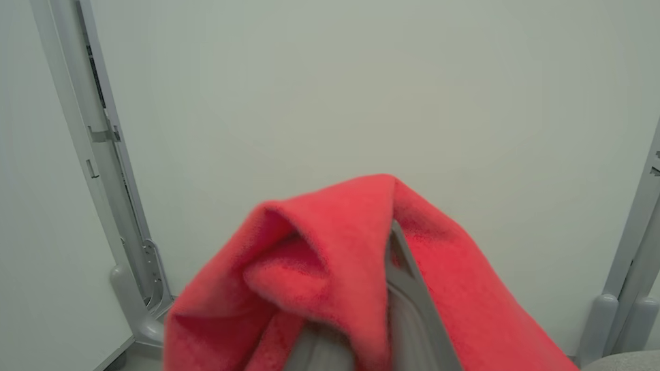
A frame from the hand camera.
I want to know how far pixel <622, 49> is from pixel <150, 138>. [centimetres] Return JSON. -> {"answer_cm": 83.7}
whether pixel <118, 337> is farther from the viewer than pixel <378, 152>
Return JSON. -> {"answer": true}
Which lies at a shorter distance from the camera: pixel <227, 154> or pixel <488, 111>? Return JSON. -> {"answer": "pixel <488, 111>"}
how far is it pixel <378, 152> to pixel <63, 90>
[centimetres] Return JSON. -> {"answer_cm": 54.1}
